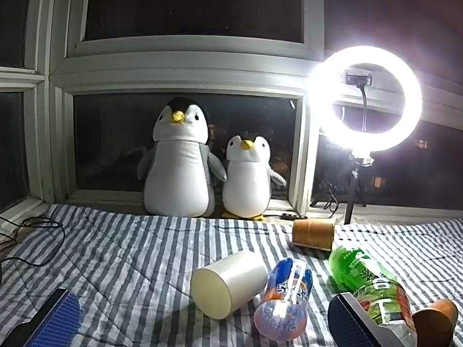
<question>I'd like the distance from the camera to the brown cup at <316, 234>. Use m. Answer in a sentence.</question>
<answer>The distance between the lens and the brown cup at <316, 234> is 0.550 metres.</answer>
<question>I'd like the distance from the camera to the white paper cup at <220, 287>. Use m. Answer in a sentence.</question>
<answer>The distance between the lens and the white paper cup at <220, 287> is 0.365 metres.</answer>
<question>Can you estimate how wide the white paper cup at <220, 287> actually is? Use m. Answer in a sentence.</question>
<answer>For the white paper cup at <220, 287>, the width is 0.066 metres.</answer>
